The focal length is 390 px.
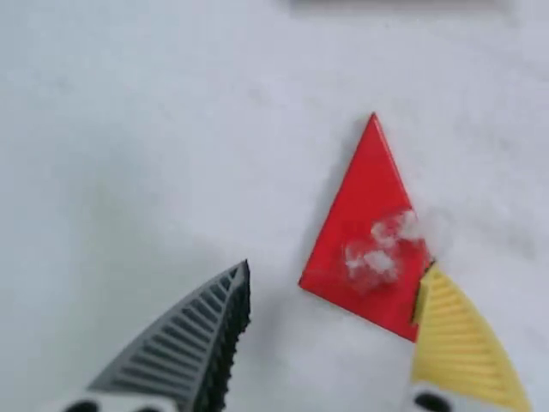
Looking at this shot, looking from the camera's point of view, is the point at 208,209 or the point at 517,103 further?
the point at 208,209

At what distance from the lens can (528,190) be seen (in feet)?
0.41

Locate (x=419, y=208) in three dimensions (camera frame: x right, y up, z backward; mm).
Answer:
(51, -1, -136)

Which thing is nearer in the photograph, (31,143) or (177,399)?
(177,399)

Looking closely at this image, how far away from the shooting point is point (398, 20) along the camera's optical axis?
0.398 ft

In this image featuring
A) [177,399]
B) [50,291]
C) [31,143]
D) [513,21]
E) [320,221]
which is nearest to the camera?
[177,399]

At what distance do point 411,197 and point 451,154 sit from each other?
0.063ft

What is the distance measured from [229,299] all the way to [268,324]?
0.07m

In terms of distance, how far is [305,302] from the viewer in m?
0.16

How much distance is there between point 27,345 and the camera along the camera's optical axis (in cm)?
21.0

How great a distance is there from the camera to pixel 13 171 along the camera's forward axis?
0.18m

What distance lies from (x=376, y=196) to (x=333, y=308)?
5.0cm

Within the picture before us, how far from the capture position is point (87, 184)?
0.17m

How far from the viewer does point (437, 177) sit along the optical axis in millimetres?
131

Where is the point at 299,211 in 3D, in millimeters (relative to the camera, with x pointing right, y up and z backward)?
(10, -2, -148)

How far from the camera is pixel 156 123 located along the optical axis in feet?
0.50

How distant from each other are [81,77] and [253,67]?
0.07 m
